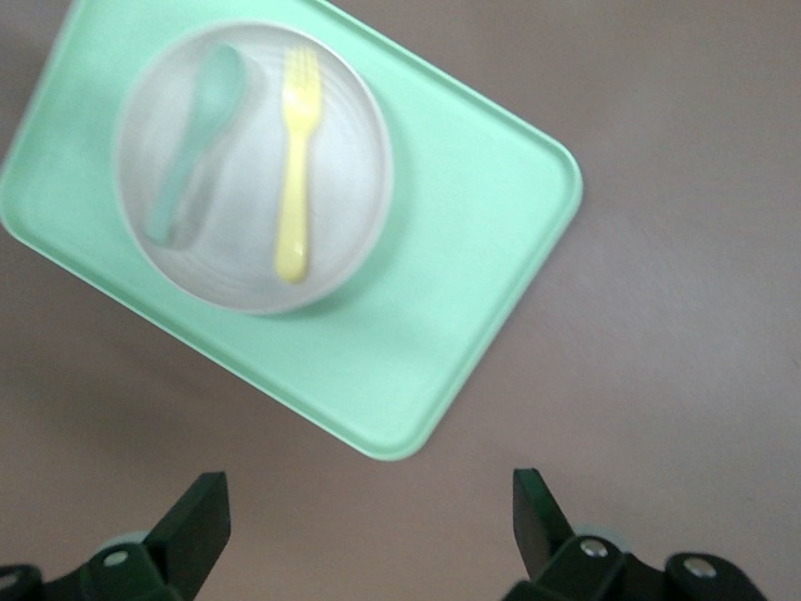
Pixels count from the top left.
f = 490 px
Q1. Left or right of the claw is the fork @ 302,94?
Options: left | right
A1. left

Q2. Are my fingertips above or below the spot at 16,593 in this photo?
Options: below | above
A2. above

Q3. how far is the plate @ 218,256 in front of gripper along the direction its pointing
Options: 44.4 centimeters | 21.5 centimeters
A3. 21.5 centimeters

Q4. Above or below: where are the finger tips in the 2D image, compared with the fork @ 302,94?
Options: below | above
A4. below

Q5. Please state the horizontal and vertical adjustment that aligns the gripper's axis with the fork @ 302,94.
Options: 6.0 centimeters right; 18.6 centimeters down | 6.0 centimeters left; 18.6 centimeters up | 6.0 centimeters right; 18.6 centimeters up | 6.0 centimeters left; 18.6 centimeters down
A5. 6.0 centimeters left; 18.6 centimeters up

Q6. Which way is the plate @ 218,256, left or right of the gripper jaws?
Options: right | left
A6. left

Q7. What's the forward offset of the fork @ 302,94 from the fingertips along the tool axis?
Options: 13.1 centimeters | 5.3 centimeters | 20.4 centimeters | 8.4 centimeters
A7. 20.4 centimeters

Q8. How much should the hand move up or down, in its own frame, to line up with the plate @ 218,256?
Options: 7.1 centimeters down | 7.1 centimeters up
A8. 7.1 centimeters up

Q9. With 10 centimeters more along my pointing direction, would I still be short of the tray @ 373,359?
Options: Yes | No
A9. Yes

